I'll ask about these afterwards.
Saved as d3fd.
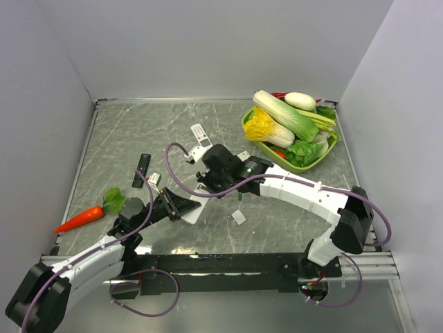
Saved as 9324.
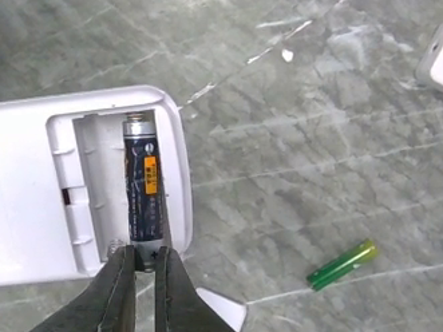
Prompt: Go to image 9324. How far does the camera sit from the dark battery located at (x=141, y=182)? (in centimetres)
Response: 14 centimeters

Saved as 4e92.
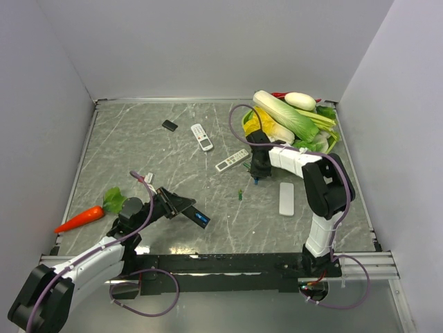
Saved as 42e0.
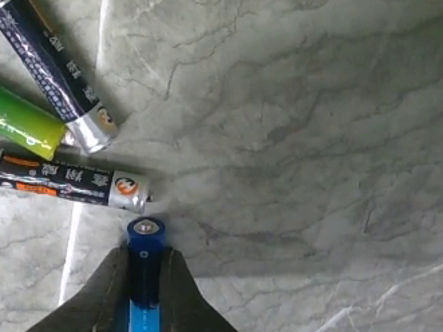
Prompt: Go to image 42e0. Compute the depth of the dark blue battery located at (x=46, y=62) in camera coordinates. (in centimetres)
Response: 11 centimeters

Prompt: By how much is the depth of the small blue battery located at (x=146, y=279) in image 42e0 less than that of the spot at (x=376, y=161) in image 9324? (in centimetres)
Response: 18 centimeters

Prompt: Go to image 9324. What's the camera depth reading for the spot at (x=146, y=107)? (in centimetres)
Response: 14 centimeters

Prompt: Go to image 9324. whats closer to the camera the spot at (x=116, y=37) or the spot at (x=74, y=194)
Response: the spot at (x=74, y=194)

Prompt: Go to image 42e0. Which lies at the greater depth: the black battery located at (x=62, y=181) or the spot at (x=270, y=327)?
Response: the spot at (x=270, y=327)

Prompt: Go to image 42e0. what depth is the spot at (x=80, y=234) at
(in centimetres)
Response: 14 centimeters

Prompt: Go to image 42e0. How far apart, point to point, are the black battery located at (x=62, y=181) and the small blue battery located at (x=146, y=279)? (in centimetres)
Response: 4 centimeters

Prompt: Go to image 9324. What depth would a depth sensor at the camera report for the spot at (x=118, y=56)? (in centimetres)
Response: 29 centimeters

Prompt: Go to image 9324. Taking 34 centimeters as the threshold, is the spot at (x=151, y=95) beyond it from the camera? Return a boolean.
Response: false

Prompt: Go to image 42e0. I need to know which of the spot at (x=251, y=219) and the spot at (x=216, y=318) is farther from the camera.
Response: the spot at (x=251, y=219)

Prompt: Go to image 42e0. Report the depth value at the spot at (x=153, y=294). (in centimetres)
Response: 14 centimeters

